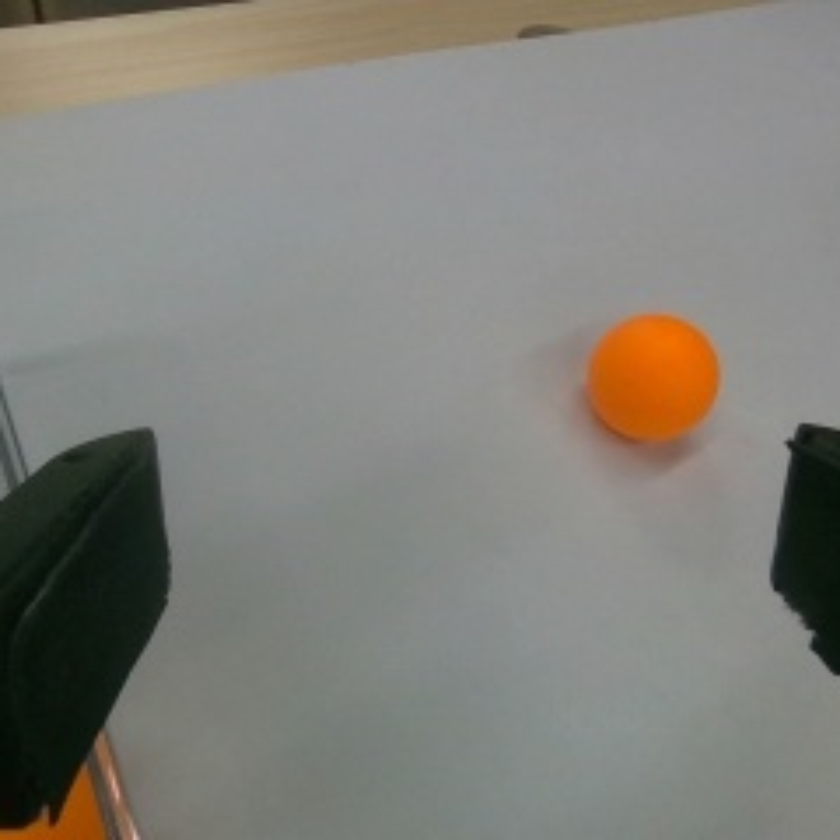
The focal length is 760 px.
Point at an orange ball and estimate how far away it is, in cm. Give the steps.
Position in the image: (656, 365)
Endpoints: (589, 378), (719, 378)
Size in the image = 719 - 589 = 130 px
Real size ~ 3.8 cm
Depth = focal length * real size / size in the image = 760 * 3.8 / 130 = 22.2 cm
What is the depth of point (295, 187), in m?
0.291
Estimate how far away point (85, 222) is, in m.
0.260
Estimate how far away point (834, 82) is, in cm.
42.4
